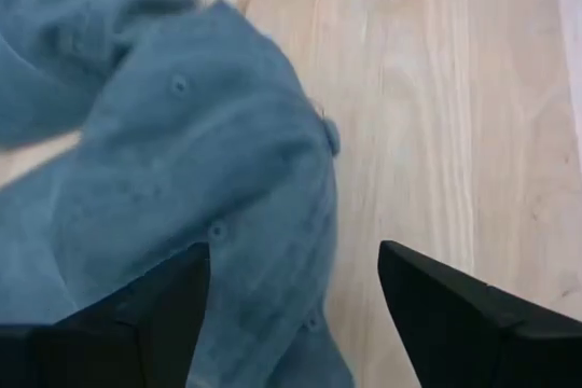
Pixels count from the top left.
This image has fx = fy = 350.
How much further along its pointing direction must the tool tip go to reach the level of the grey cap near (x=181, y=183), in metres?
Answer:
0.028 m
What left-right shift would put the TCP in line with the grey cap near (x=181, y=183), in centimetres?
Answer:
3.9 cm left
